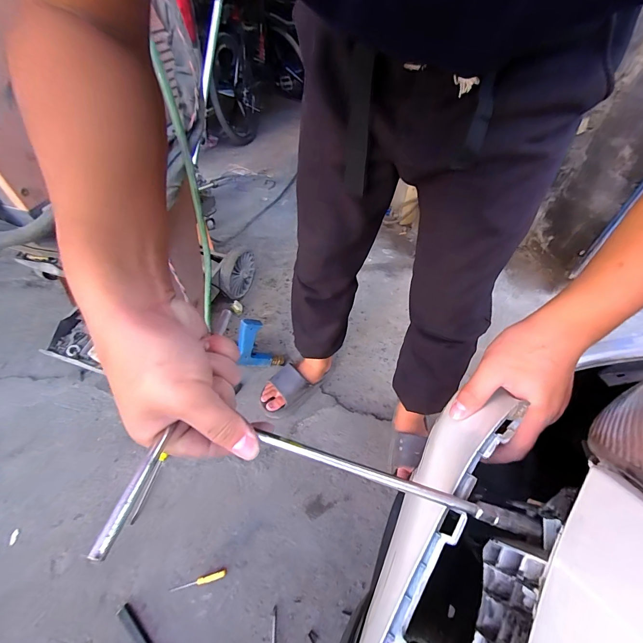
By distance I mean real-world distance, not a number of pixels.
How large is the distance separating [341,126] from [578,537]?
1.664 feet

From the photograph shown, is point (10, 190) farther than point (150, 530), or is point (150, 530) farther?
point (150, 530)

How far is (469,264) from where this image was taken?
1.692 ft

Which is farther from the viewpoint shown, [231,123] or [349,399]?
[231,123]

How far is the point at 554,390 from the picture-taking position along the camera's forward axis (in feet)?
0.908

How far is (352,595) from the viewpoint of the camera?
684 millimetres

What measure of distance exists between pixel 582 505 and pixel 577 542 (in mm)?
23

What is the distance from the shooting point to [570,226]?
1.114 metres

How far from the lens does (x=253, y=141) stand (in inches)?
85.97

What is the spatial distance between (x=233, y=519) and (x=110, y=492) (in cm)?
34.9

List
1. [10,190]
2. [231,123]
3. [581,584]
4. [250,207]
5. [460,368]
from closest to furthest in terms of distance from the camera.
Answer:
[581,584]
[10,190]
[460,368]
[250,207]
[231,123]

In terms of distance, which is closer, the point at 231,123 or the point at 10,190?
the point at 10,190

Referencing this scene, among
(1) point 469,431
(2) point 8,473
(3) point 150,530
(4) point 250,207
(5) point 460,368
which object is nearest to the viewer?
(1) point 469,431

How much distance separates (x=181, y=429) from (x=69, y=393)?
1094 mm

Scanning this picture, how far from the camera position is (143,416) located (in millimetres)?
198

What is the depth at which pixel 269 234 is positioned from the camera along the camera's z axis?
1.532 metres

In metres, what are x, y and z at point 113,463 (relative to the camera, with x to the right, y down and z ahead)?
(-0.568, 0.388, 0.869)

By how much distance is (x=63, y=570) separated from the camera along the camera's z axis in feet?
2.408

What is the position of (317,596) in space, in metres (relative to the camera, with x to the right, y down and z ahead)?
(-0.008, 0.591, 0.685)

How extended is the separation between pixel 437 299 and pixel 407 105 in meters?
0.309

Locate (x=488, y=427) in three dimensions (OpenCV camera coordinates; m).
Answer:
(0.140, 0.089, 0.267)

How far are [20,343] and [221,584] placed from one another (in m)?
1.191

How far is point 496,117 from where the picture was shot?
389mm
